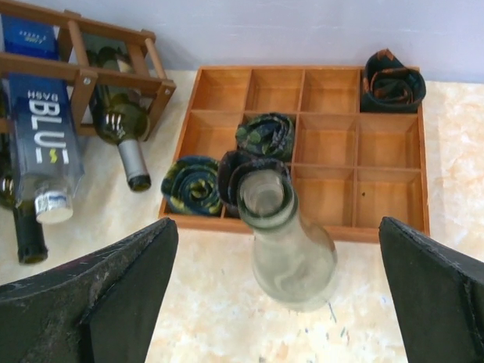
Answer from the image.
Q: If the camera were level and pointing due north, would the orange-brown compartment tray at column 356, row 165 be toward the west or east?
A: East
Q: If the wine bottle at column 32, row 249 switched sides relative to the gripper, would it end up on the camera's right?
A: Yes
